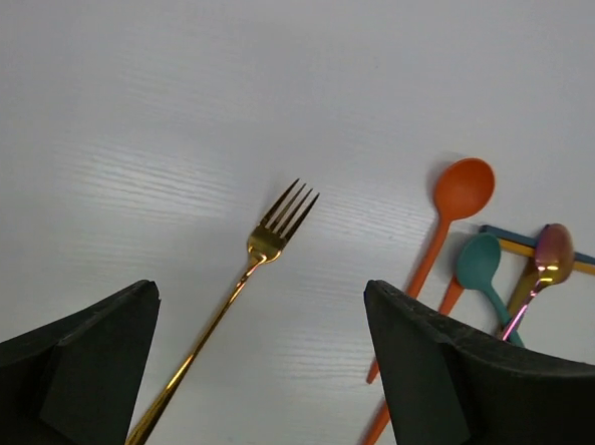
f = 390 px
Query: Measuring x from the photo's centre, increasing to the left, is the purple iridescent spoon @ [553, 251]'s horizontal error positive or negative?
(A) positive (B) negative
Result: B
Query: Would denying that the purple iridescent spoon @ [553, 251] is to the right of the fork @ [268, 240] be a mistake?
(A) no (B) yes
Result: B
